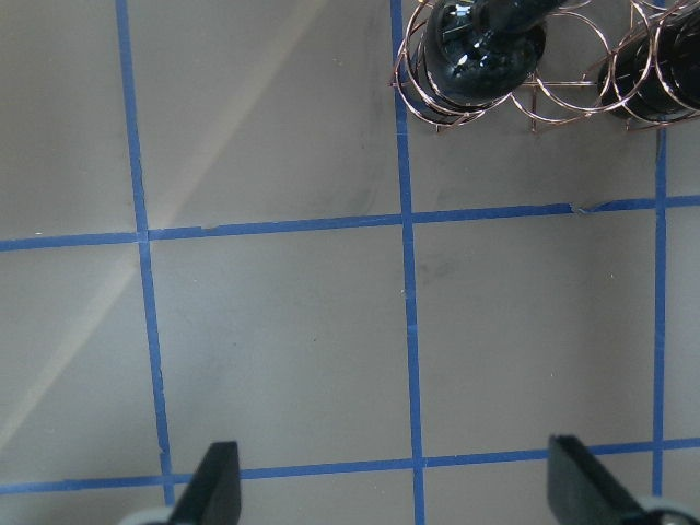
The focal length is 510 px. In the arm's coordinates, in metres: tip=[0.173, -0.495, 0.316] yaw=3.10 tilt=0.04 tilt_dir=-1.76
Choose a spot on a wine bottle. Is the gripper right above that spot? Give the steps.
Wine bottle: pixel (485, 44)
Spot straight below the gripper: (364, 305)
Error right in the picture: about 0.065 m
Error up in the picture: about 0.171 m
Picture right, in the arm's axes = (cos(yaw), sin(yaw)) = (cos(3.10), sin(3.10)) = (-0.999, 0.042)
Picture up, in the arm's axes = (-sin(yaw), cos(yaw)) = (-0.042, -0.999)
Move = error right * picture right + error up * picture up = 0.065 * (-0.999, 0.042) + 0.171 * (-0.042, -0.999) = (-0.072, -0.168) m
Goal = tip + move = (0.173, -0.495) + (-0.072, -0.168) = (0.101, -0.663) m
Length of the move = sqrt((-0.072)^2 + (-0.168)^2) = 0.183 m
Lined up (within 0.02 m)? 0.183 >= 0.02, so no
